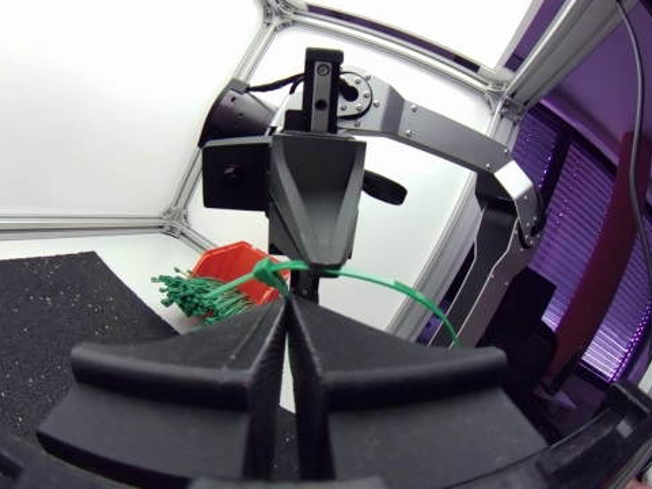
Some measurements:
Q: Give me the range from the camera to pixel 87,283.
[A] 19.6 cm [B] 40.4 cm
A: B
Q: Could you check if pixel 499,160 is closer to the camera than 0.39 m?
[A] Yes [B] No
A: A
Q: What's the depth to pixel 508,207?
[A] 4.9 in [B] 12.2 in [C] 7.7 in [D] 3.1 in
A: B
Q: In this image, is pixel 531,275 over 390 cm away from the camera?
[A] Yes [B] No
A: B
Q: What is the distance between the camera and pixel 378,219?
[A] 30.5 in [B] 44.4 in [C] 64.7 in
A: A
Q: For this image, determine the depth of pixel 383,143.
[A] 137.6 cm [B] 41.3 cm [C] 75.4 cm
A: C
